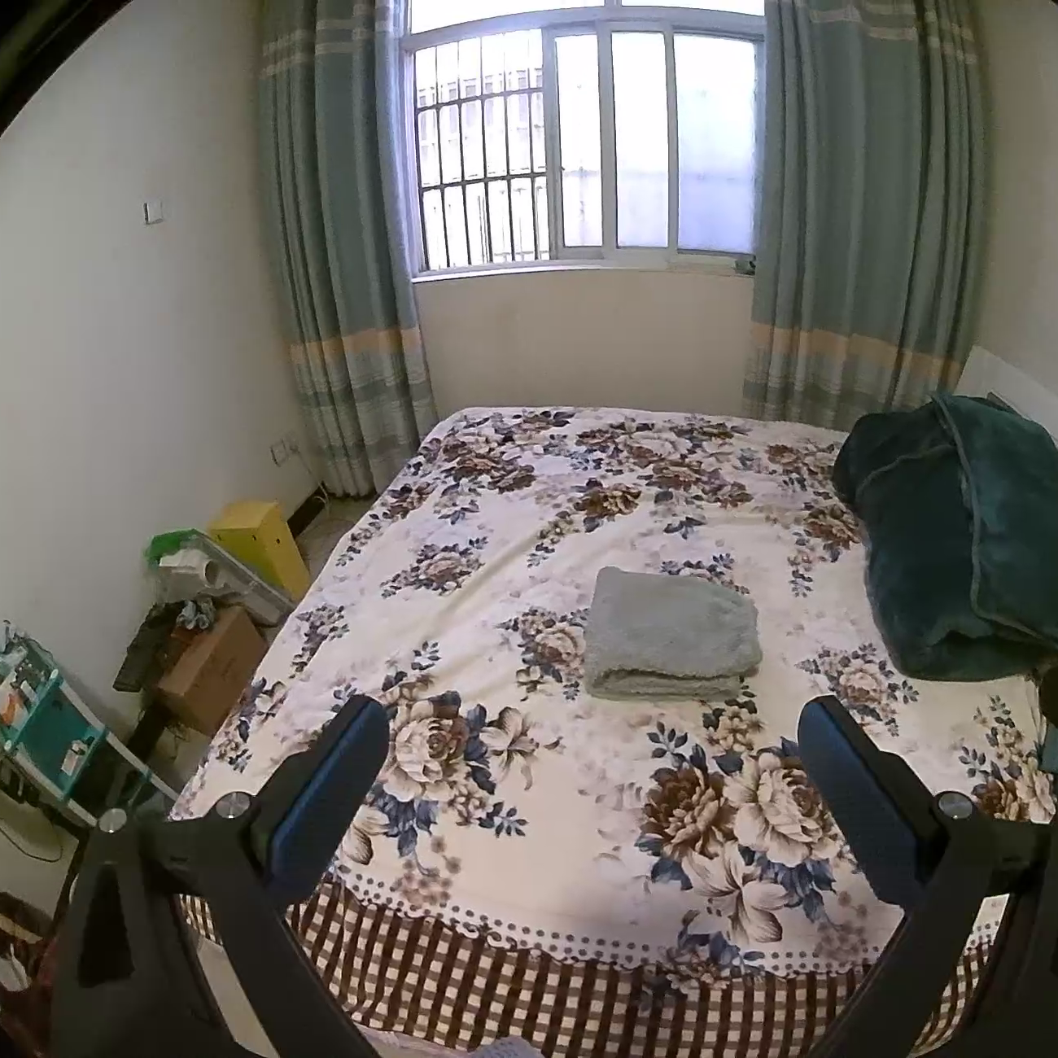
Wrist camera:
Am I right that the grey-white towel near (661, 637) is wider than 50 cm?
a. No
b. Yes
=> a. No
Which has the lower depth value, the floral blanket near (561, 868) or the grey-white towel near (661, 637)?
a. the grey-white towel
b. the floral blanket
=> b. the floral blanket
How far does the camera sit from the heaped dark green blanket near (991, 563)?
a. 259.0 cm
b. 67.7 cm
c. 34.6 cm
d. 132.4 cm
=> b. 67.7 cm
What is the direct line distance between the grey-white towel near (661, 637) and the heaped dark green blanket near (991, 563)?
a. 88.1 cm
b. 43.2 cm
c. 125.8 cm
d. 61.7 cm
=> d. 61.7 cm
